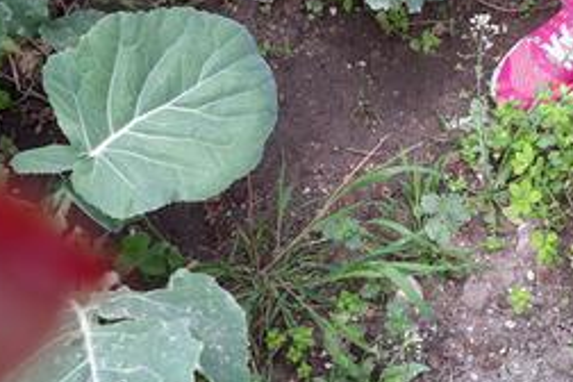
<question>Would you mind estimating how wide the large cabbage leaf near x=158, y=110 is, in centimeters? Answer in a sentence.</question>
<answer>The width of the large cabbage leaf near x=158, y=110 is 28 centimetres.</answer>
<question>Give the depth of the large cabbage leaf near x=158, y=110 relative to the camera. I need it in centimeters. Answer in a sentence.</question>
<answer>Judging by eye, the large cabbage leaf near x=158, y=110 is 175 centimetres from the camera.</answer>
